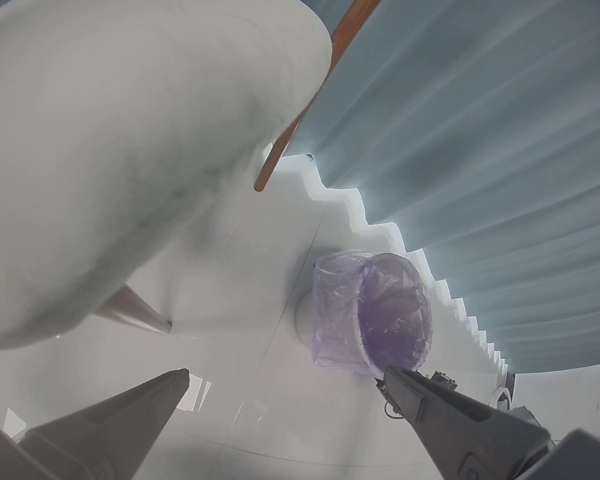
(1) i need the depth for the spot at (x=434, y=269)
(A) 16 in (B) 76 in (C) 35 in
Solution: C
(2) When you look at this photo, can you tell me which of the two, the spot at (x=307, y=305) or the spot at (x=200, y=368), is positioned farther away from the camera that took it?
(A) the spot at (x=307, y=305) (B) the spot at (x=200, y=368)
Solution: A
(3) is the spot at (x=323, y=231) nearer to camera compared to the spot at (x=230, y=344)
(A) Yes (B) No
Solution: B
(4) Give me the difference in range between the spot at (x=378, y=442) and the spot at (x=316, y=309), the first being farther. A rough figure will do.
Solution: 3 in
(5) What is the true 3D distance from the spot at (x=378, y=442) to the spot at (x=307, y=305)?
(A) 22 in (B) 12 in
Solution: A
